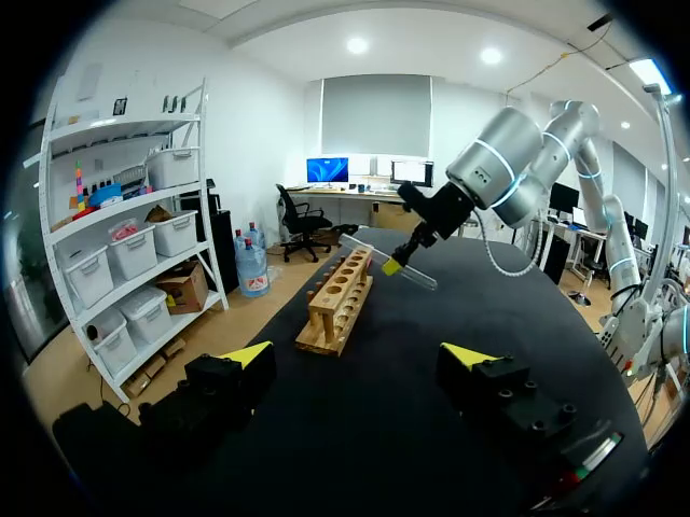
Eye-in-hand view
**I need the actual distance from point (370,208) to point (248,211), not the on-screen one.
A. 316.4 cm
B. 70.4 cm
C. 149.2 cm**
C

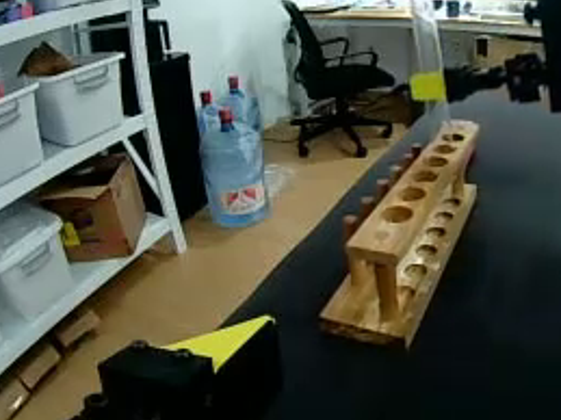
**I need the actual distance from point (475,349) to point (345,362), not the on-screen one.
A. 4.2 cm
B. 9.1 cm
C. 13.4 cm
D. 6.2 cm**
B

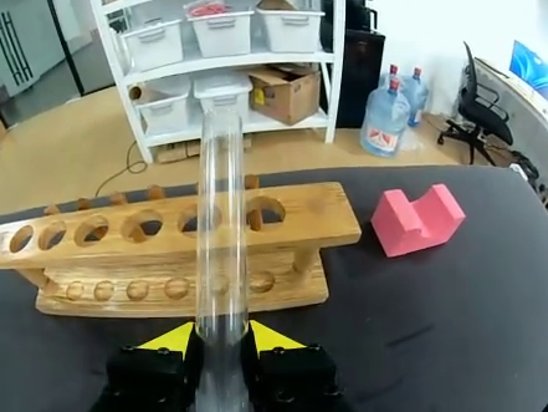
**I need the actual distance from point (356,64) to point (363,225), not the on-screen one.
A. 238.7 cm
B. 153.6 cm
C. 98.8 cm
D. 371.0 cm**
B

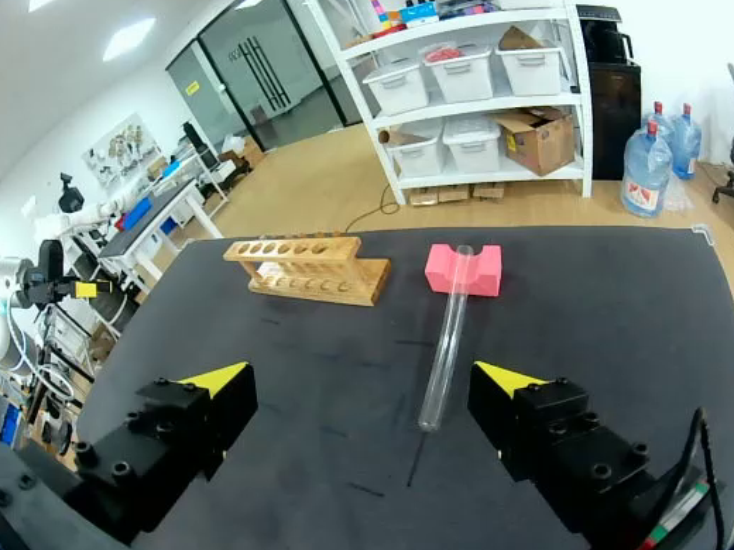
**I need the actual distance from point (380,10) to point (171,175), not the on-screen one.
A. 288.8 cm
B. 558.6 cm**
A

